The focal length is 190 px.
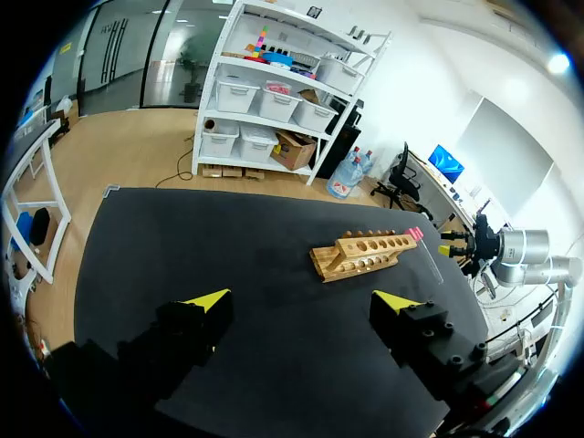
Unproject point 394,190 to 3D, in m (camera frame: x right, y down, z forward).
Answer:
(1.351, -0.474, 2.517)

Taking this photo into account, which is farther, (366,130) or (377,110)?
(366,130)

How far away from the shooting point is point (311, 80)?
1.135 metres

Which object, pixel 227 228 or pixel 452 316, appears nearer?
pixel 227 228

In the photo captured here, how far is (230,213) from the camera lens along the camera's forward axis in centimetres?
35.3

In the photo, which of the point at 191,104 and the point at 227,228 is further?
the point at 191,104

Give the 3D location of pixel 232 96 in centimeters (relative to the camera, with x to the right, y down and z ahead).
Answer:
(-47.4, -87.6, 105.7)

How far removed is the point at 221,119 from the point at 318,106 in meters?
0.857

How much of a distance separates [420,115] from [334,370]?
2.942m

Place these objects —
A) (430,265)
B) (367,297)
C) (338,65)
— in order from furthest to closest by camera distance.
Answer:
(338,65)
(430,265)
(367,297)

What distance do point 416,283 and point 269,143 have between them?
1.439 metres

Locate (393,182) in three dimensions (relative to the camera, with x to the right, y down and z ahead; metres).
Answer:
(1.109, -0.491, 2.077)

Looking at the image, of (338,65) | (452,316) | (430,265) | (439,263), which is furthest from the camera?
(338,65)

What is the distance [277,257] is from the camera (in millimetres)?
333

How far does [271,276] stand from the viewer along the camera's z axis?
0.304 m

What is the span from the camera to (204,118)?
1126 millimetres

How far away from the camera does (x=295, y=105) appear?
125.6 centimetres

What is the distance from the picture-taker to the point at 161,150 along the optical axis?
57.57 inches

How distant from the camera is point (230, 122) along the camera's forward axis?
4.801 ft

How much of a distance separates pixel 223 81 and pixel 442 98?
9.082 ft

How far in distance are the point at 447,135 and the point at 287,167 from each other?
8.736 ft

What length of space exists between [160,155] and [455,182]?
3.722 m

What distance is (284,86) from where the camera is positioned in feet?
3.623
